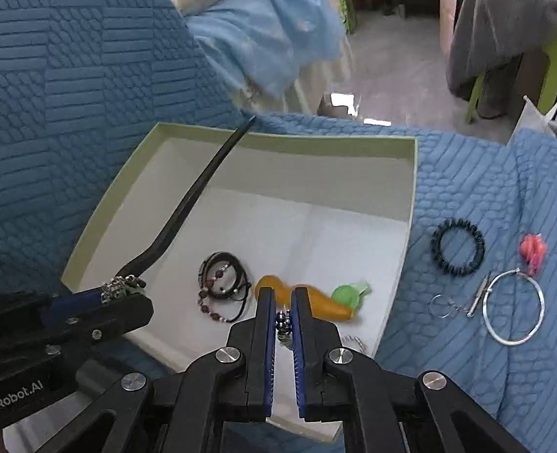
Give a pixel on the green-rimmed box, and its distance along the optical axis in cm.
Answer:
(163, 205), 30.0 cm

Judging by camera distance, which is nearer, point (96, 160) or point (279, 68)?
point (96, 160)

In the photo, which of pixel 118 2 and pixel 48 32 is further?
pixel 118 2

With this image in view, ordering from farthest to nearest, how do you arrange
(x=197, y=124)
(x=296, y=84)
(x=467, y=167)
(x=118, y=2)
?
(x=296, y=84)
(x=197, y=124)
(x=467, y=167)
(x=118, y=2)

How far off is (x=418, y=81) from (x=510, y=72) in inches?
15.70

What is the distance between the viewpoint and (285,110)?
0.59m

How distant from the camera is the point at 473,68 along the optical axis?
0.60 meters

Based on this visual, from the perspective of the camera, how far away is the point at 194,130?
249 millimetres

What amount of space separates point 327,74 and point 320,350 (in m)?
0.84

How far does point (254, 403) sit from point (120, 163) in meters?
0.26

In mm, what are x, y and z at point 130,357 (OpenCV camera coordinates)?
(-148, 131, 256)

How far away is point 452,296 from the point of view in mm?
215

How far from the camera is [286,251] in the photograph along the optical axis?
280 millimetres

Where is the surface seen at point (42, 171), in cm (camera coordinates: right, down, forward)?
(-19.3, -4.3, 18.8)

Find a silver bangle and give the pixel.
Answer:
[515, 308]

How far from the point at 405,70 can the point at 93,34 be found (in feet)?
3.55

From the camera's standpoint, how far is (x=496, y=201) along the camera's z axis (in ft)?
0.78

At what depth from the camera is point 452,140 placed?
0.28 m

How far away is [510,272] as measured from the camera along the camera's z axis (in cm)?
19.8
